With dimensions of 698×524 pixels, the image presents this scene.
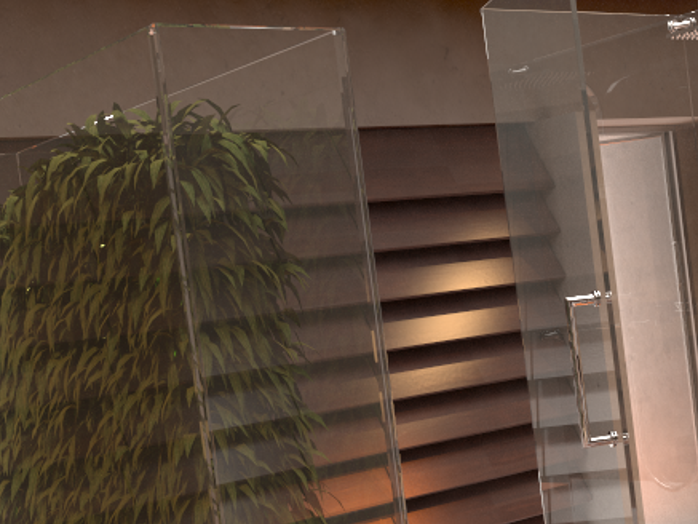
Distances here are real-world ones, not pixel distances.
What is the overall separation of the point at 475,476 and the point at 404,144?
1.34 metres

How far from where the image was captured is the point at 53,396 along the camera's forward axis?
272 cm

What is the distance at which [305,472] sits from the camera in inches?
91.3

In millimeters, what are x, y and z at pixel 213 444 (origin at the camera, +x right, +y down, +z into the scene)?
(-209, 285, 2234)

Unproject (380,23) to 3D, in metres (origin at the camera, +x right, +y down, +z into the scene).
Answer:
(0.13, -0.92, 5.58)

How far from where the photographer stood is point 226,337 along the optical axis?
2264mm

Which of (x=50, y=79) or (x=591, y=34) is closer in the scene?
(x=50, y=79)

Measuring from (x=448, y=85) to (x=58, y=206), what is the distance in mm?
3305

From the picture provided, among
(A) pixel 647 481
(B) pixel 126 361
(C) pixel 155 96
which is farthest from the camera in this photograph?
(A) pixel 647 481

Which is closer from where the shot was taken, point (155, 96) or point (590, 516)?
point (155, 96)

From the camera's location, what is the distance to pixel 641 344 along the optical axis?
470cm

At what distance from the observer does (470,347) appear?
5680mm

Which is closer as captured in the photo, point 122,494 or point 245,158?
point 245,158

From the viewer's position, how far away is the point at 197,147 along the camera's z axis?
2268mm

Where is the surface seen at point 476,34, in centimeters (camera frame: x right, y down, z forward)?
(53, -93, 584)

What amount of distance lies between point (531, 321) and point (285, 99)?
209cm

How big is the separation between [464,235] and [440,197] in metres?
0.19

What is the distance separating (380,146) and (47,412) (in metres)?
3.00

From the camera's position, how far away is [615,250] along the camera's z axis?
467 cm

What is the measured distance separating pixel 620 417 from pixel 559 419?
56cm

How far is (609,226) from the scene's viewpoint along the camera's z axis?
467cm

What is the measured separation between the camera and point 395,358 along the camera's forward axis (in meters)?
5.48

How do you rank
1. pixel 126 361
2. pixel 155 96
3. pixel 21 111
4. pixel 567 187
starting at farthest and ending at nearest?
pixel 567 187 → pixel 21 111 → pixel 126 361 → pixel 155 96
